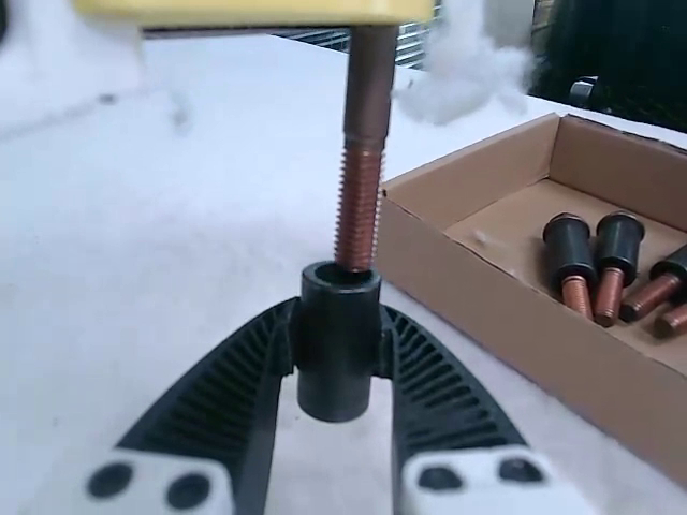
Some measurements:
Question: which is nearer, the point at 531,469 or the point at 446,362
A) the point at 446,362
B) the point at 531,469
Answer: B

Question: Which is the more faraway one, the point at 634,409 or the point at 151,440?
A) the point at 151,440
B) the point at 634,409
Answer: B

Question: Give me the range from the camera to the point at 593,372.
A) 58.4 cm
B) 15.9 cm
C) 8.3 cm
D) 30.4 cm
Answer: B

Question: Can you tell me whether the point at 209,287 or the point at 320,187 is closer to the camera?
A) the point at 320,187
B) the point at 209,287
Answer: B

Question: I need the actual distance from the point at 634,409 to the point at 320,187, not the on-screen one.
A) 6.5 cm
B) 11.6 cm
C) 3.6 cm
D) 20.8 cm
Answer: D

Question: Based on this photo, what's the distance between the point at 531,469 and the point at 446,362?
A) 0.9 cm
B) 1.7 cm
C) 0.5 cm
D) 3.2 cm
Answer: D

